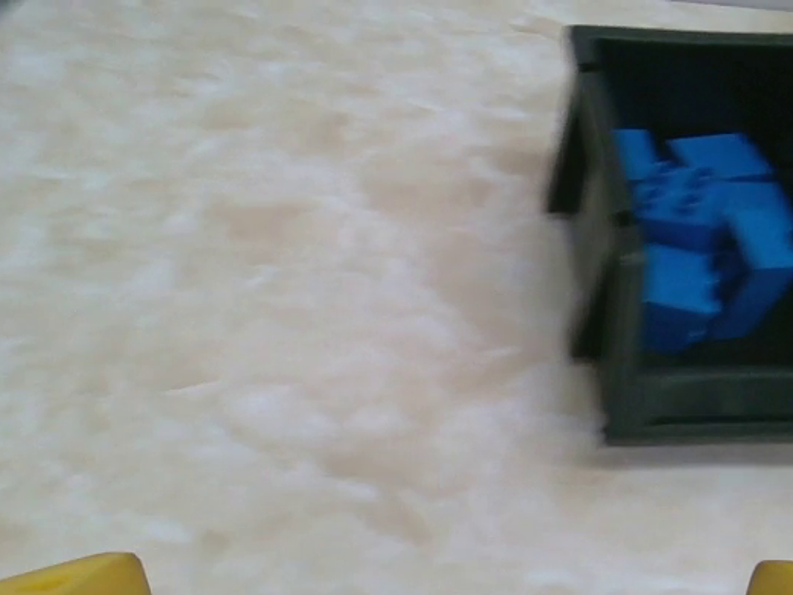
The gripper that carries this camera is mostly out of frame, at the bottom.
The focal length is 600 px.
- TCP correction for the blue brick at column 731, row 155: 5.4 inches right / 1.5 inches up
- fingers to the blue brick at column 731, row 155 forward along the approach axis: 9.2 inches
- the black bin at column 781, row 394 depth value: 8.2 inches
- the black bin at column 781, row 394 side relative to gripper (left/right): right
